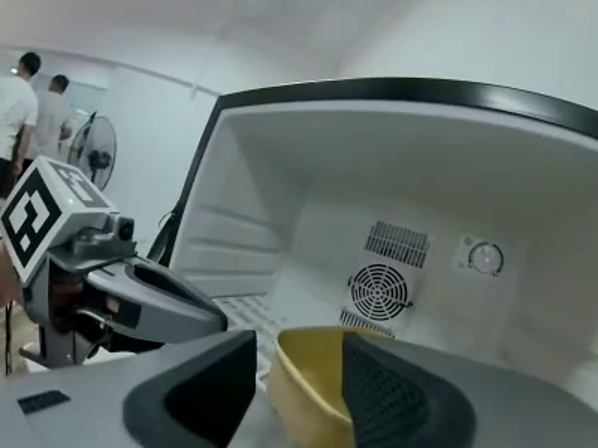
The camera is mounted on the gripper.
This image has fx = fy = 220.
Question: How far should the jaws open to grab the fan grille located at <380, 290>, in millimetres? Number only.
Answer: 83

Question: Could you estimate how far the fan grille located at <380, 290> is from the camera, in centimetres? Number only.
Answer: 30.1

